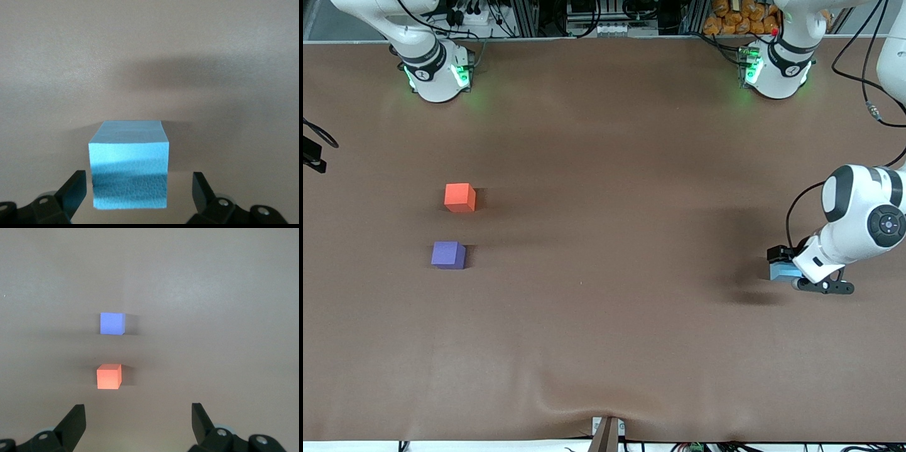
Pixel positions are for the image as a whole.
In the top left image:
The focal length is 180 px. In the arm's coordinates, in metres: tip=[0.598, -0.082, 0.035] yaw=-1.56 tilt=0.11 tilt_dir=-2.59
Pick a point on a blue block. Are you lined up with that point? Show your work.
Blue block: at (128, 163)
Going straight down, the gripper lands at: (139, 182)
Gap right in the image ≈ -0.008 m
Gap up in the image ≈ 0.031 m
Image right, in the arm's axes = (cos(yaw), sin(yaw)) = (cos(-1.56), sin(-1.56)) = (0.011, -1.000)
Image up, in the arm's axes = (-sin(yaw), cos(yaw)) = (1.000, 0.011)
Move = gap right × image right + gap up × image up = -0.008 × (0.011, -1.000) + 0.031 × (1.000, 0.011) = (0.031, 0.008) m
New position = tip + move = (0.598, -0.082) + (0.031, 0.008) = (0.629, -0.074) m
Distance to move = √(0.031² + 0.008²) = 0.032 m
Lined up (within 0.02 m)? 0.032 ≥ 0.02, so no
